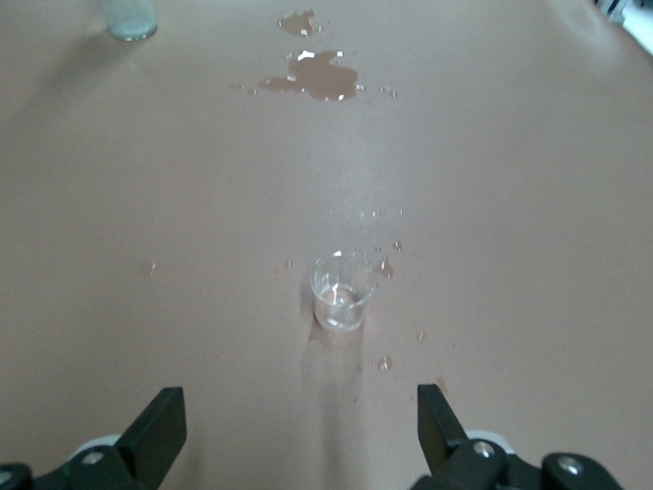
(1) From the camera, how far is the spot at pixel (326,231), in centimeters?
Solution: Roughly 40.3 cm.
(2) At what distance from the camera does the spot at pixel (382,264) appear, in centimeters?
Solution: Looks like 38.2 cm.
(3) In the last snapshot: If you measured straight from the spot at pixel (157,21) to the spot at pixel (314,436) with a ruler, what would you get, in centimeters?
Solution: Roughly 66.3 cm in a straight line.
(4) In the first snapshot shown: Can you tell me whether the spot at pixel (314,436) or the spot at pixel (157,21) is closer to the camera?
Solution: The spot at pixel (314,436) is closer to the camera.
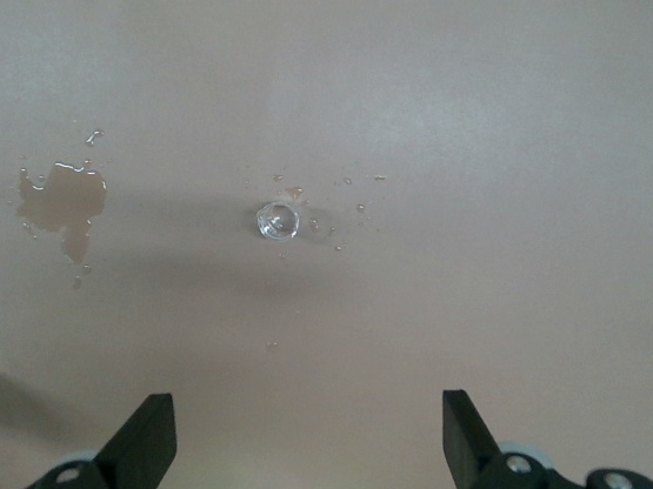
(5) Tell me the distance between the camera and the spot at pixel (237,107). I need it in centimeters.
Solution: It's 60.3 cm away.
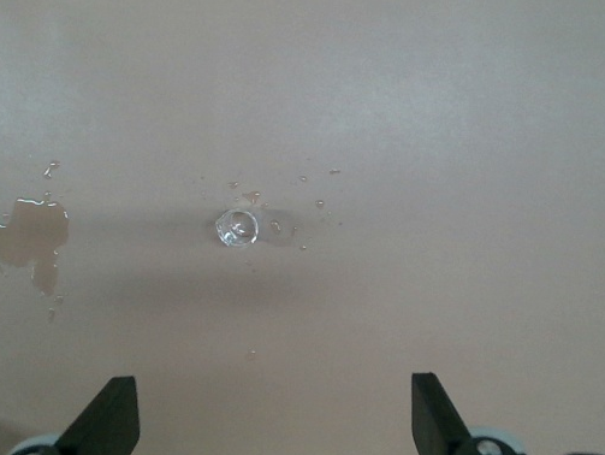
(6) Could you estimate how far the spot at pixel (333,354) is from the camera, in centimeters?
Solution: That's 66.9 cm.
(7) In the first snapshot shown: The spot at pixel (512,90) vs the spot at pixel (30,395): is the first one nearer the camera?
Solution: no
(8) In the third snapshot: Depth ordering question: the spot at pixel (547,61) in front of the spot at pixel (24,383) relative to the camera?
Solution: yes
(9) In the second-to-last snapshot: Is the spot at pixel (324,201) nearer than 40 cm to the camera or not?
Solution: no
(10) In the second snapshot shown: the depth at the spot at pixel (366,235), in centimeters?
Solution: Close to 63.2 cm.
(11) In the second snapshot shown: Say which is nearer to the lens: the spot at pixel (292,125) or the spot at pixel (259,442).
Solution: It looks like the spot at pixel (292,125) is nearer.
